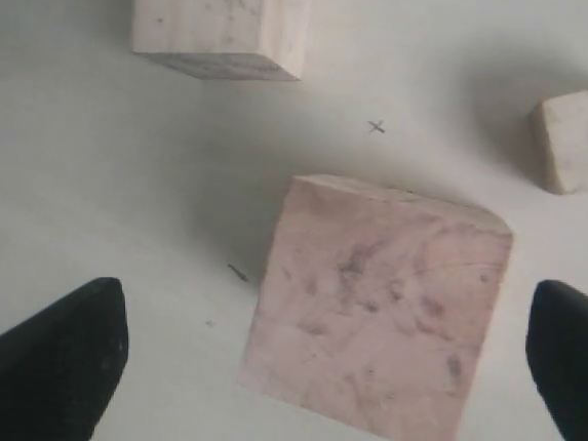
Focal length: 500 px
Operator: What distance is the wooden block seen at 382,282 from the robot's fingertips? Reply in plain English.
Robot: From the fingertips, the distance to the wooden block seen at 382,282 comes to 4.8 centimetres.
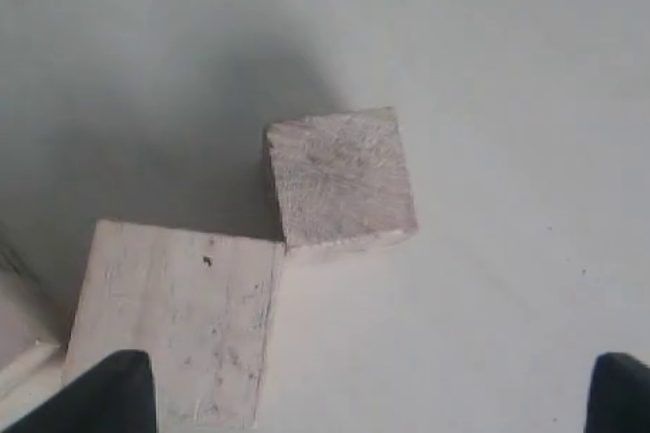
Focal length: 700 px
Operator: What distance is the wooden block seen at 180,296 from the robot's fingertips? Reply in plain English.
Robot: From the fingertips, the distance to the wooden block seen at 180,296 comes to 11.1 centimetres.
